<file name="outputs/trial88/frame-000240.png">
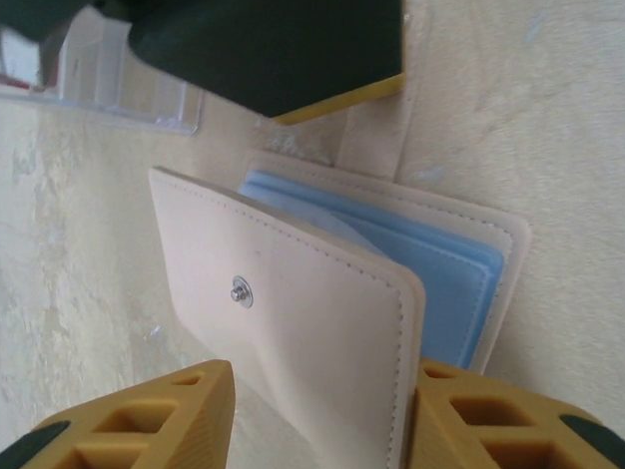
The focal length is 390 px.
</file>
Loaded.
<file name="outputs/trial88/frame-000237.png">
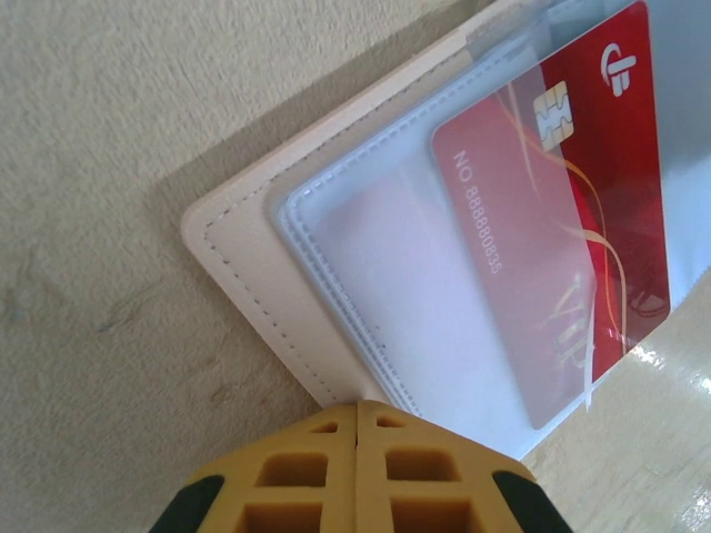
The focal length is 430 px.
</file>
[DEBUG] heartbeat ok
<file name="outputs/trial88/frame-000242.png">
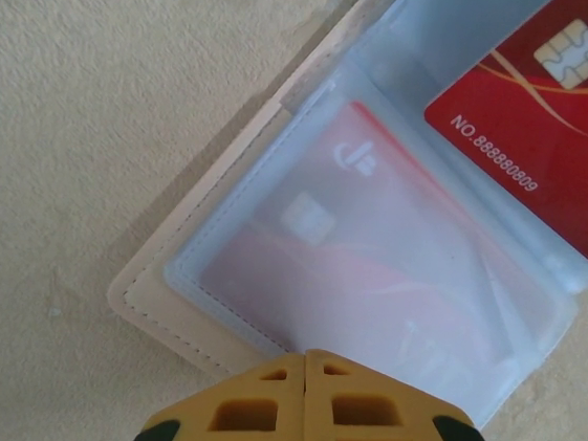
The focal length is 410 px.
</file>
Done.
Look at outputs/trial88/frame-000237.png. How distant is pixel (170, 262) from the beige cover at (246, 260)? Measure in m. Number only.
0.012
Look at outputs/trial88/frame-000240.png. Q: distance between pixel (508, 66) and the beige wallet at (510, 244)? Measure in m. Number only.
0.047
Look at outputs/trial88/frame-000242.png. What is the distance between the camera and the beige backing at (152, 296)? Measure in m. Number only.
0.097
